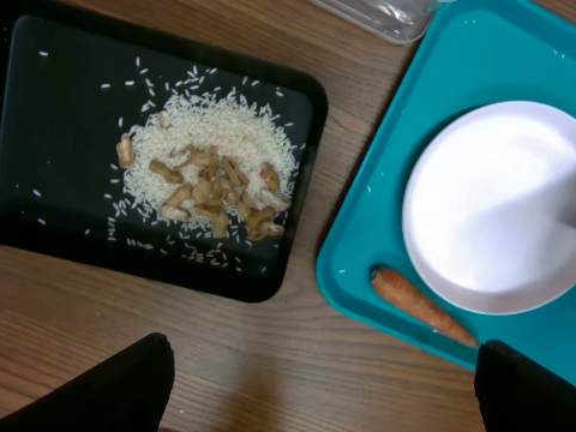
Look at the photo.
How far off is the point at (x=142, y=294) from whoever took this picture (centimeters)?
36.9 cm.
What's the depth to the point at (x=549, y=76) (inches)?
12.4 in.
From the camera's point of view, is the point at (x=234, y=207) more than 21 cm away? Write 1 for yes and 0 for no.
1
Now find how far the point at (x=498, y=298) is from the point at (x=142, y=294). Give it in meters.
0.330 m.
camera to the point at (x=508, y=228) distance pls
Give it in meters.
0.333 m.
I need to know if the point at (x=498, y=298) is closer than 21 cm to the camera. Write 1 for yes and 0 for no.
0
